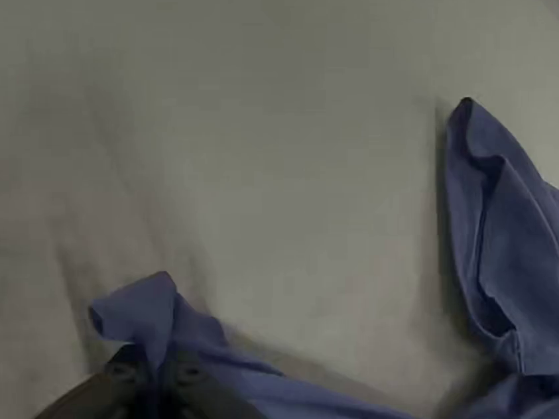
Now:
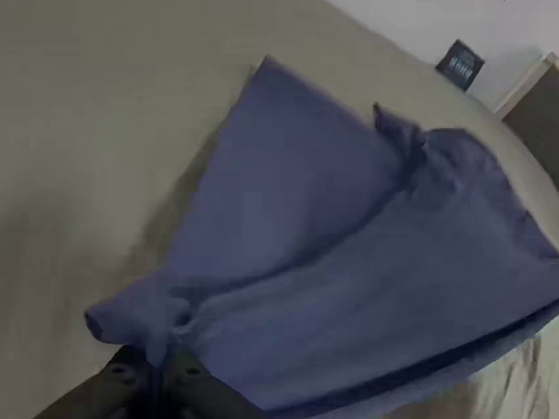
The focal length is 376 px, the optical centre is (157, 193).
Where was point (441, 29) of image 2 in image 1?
out of view
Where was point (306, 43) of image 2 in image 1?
out of view
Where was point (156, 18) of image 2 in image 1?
out of view
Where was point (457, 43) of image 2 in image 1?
out of view
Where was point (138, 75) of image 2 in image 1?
out of view
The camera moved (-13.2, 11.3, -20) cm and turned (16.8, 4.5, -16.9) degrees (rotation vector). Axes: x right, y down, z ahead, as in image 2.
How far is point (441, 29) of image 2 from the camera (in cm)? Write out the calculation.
Same point in image 1: out of view, so can't triangulate
Depth by eye ≈ 85.3 cm
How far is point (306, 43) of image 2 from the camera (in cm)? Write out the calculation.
Same point in image 1: out of view, so can't triangulate
Depth by eye ≈ 53.1 cm
